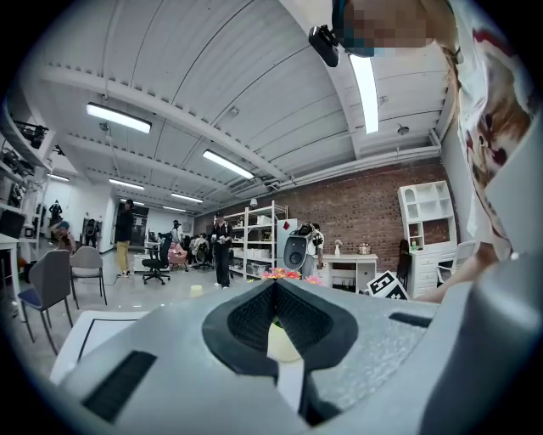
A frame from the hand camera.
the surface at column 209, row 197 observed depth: 511.0 cm
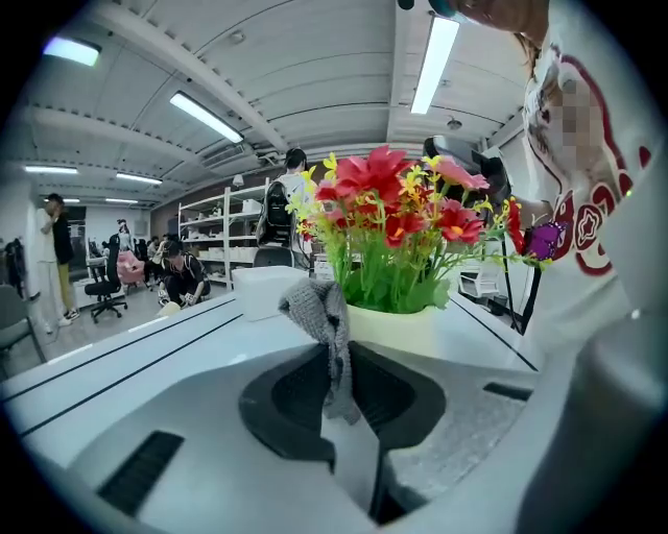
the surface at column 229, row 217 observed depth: 265.4 cm
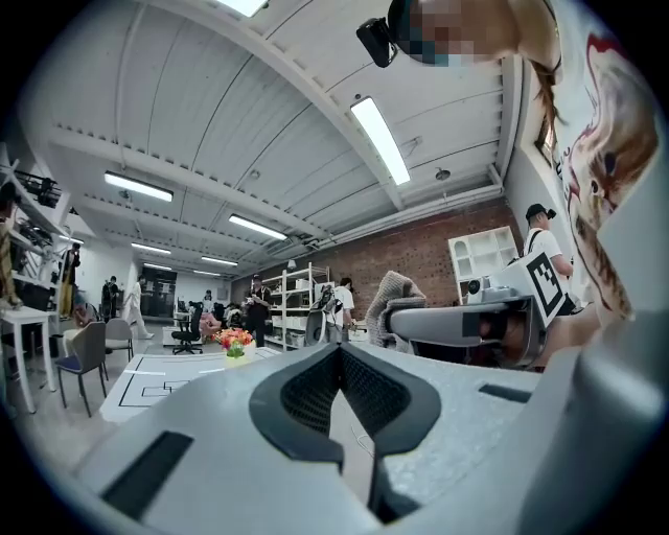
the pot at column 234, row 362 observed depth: 52.7 cm
